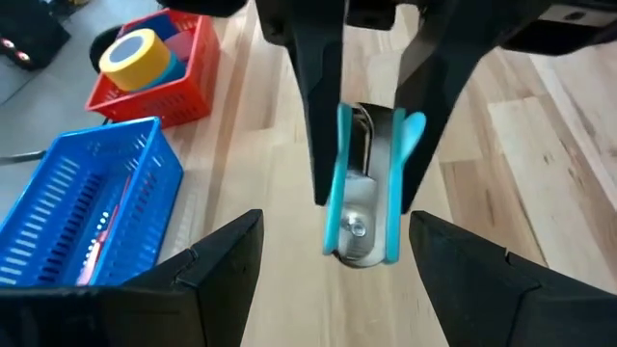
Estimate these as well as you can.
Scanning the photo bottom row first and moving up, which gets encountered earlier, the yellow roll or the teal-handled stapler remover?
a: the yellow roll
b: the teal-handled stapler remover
b
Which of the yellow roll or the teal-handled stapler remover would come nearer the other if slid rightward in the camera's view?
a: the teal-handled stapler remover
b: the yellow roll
b
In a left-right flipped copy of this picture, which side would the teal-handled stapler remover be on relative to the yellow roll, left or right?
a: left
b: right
a
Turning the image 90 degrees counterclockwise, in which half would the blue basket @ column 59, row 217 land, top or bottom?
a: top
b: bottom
b
